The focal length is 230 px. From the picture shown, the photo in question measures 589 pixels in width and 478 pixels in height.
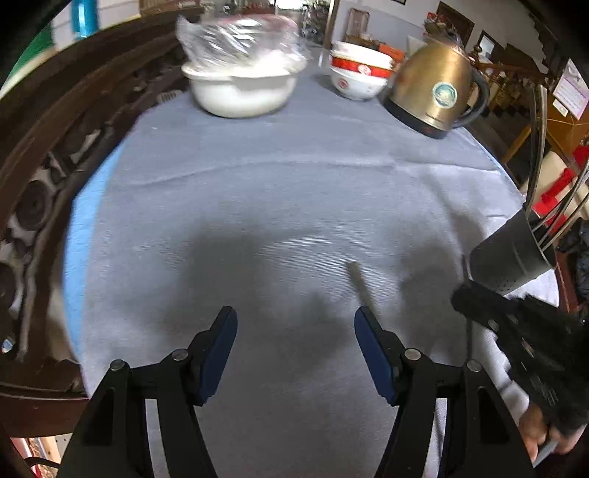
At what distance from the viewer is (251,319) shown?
16.6cm

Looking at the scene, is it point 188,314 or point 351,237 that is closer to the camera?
point 188,314

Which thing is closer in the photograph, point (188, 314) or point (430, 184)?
point (188, 314)

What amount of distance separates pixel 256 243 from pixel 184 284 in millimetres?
72

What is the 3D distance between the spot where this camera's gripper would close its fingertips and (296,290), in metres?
0.05

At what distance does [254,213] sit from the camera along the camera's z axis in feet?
0.69

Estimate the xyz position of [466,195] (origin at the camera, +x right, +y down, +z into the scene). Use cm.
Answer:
(28.2, -9.4, 28.1)

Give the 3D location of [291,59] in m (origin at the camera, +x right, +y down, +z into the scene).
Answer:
(-0.004, -0.261, 0.223)

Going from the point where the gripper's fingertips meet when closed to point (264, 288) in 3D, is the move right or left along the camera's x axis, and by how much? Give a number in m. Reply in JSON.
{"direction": "left", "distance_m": 0.023}

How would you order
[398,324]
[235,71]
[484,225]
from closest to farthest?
[398,324], [235,71], [484,225]

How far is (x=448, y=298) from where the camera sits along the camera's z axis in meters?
0.19

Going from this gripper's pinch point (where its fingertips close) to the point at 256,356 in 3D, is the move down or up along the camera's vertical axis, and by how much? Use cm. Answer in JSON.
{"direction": "down", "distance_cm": 4.2}

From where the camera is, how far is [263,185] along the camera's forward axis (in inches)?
8.97

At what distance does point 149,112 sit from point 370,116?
0.41 metres

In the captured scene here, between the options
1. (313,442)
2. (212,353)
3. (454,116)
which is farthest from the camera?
(454,116)

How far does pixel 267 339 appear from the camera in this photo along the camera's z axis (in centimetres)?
16.0

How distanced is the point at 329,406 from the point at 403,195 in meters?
0.24

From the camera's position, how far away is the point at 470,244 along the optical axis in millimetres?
232

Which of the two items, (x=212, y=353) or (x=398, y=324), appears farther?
(x=398, y=324)

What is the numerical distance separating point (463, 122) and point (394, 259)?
44.1 cm

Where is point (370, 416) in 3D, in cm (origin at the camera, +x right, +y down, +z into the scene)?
(6.1, 13.1, 13.7)

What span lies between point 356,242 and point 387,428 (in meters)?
0.17

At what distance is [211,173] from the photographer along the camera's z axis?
0.751 feet

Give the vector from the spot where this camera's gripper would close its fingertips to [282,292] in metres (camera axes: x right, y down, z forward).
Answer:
(-0.009, -0.003, 0.048)

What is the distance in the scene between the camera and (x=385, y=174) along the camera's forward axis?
264 mm

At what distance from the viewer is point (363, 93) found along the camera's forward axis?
1.121 ft

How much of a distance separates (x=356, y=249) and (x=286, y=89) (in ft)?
0.85
